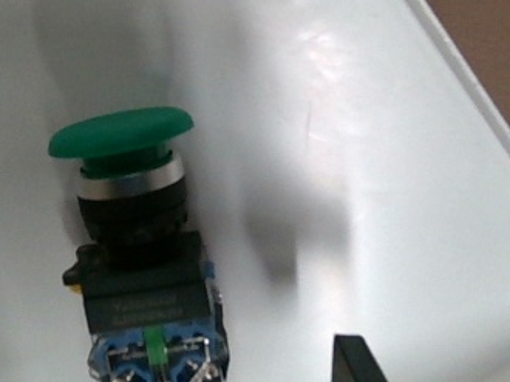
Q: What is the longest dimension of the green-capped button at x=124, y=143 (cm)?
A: 3.8 cm
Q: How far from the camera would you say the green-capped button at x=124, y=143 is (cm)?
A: 16.1 cm
